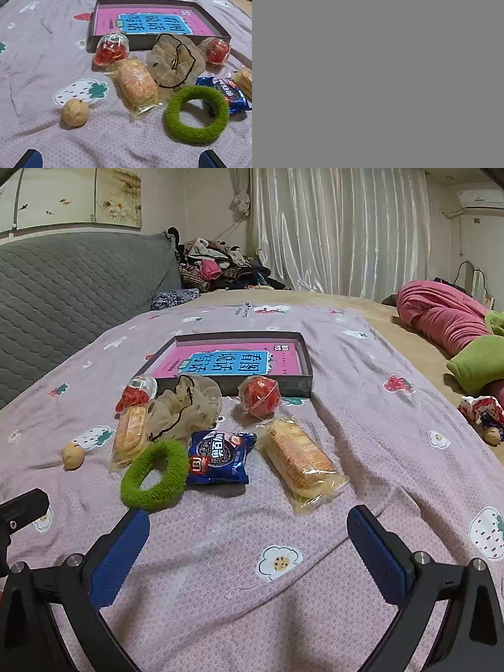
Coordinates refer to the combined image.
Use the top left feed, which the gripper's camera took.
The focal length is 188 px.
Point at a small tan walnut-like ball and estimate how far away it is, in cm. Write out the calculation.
Position in the image: (74, 113)
Edge pixels: (72, 127), (78, 98)
Span in the image = √((78 − 72)² + (127 − 98)²) = 30 px
Physical span ≈ 3.6 cm
Distance = focal length × physical span ÷ span in the image = 188 × 3.6 ÷ 30 = 22.6 cm
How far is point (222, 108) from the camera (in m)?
0.20
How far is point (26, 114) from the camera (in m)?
0.23
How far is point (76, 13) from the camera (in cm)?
48.6
